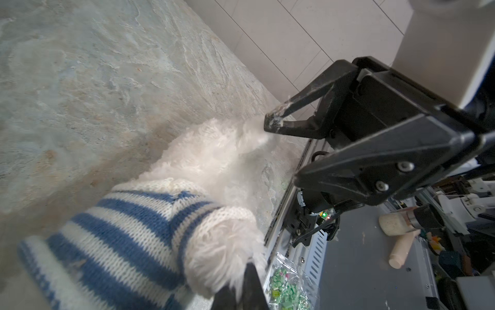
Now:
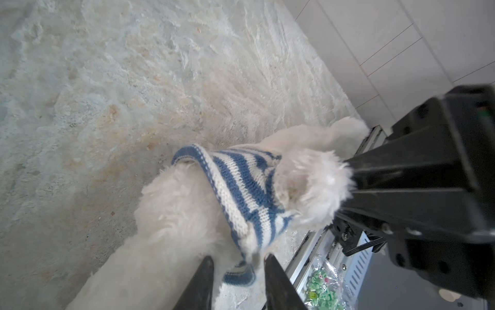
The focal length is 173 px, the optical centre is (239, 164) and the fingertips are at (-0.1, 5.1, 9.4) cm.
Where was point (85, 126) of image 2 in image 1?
[16, 176]
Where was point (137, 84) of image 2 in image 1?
[76, 126]
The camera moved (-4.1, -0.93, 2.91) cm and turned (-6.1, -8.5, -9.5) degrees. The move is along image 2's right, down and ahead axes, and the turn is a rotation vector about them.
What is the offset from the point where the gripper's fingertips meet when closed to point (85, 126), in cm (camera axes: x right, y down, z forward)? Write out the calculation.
Match in image 1: (16, 176)
Lens distortion: small, but non-square pixels can throw off triangulation
Estimated depth: about 20.8 cm
Right of the camera: about -18.5 cm
Down from the camera: about -4.3 cm
From the fingertips = (right, down, depth) - fingertips = (-18.5, -4.3, 20.8) - (-0.1, 5.1, 9.4) = (-18.4, -9.4, 11.4) cm
Between the fingers? no
